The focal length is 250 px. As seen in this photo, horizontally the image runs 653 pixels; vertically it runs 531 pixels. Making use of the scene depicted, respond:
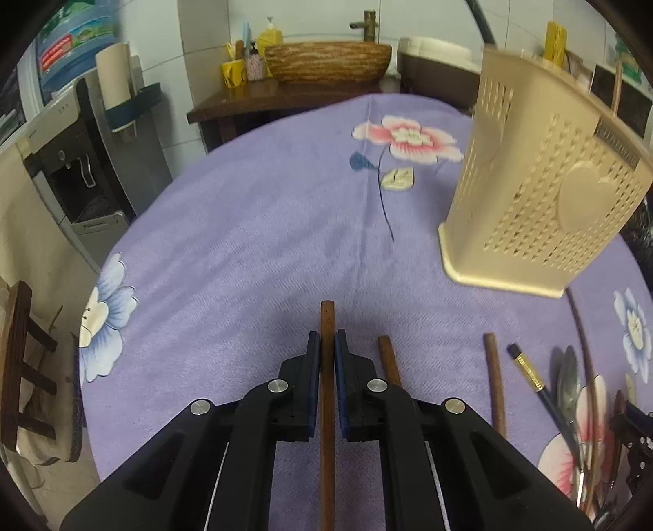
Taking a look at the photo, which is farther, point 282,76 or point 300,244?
point 282,76

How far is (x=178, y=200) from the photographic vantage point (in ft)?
0.715

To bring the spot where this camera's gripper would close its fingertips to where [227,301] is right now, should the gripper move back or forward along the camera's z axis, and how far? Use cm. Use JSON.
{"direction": "forward", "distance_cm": 2.6}

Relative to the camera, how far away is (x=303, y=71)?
19.32 inches

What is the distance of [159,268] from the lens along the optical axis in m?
0.171

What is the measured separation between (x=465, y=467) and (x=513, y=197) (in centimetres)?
12.6

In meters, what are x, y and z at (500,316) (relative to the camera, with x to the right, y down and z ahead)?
(0.125, 0.031, 0.148)

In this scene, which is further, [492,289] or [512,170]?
[492,289]

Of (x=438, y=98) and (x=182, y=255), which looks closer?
(x=182, y=255)

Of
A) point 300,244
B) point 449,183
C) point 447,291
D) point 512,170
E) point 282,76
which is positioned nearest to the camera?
point 512,170

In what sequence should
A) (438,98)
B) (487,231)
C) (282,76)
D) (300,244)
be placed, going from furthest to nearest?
(282,76) → (438,98) → (300,244) → (487,231)

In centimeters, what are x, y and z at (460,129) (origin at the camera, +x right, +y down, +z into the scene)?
(23.5, -25.4, 34.4)

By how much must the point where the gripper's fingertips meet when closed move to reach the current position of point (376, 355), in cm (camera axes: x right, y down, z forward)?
(2.9, 1.2, 0.6)

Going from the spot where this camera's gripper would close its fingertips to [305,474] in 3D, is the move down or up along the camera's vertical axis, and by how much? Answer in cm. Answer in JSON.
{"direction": "down", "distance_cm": 6.7}

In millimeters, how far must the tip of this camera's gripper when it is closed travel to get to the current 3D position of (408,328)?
52

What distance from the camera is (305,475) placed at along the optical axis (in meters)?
0.097

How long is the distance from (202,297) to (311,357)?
0.103 meters

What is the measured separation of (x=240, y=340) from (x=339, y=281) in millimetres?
73

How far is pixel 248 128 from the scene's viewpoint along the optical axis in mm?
630

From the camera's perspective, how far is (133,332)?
0.457ft

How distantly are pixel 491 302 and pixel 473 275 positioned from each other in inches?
0.96

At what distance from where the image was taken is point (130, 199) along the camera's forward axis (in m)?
0.526

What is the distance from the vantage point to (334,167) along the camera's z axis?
24.6 centimetres

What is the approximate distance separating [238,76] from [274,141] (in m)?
0.684

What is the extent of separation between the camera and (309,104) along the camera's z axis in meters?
0.520

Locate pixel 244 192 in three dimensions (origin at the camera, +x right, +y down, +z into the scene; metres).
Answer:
(-0.079, -0.078, 0.223)

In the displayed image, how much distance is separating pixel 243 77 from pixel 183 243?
2.792ft
